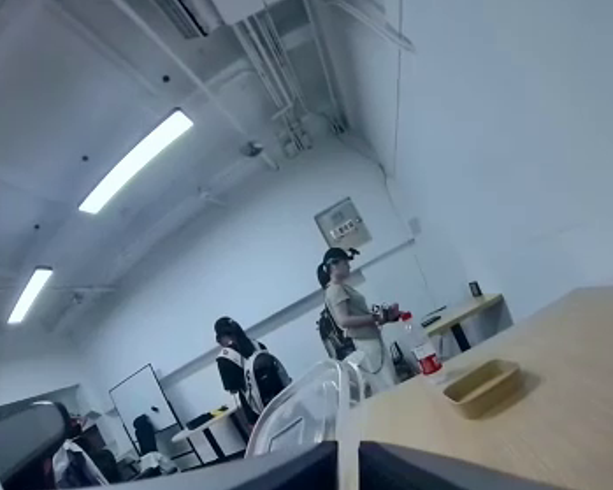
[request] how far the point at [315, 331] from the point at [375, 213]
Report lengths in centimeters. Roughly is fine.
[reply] 151
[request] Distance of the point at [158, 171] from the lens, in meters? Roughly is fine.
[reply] 2.85
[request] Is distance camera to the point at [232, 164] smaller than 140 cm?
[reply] no
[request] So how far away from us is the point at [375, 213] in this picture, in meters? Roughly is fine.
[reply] 2.92
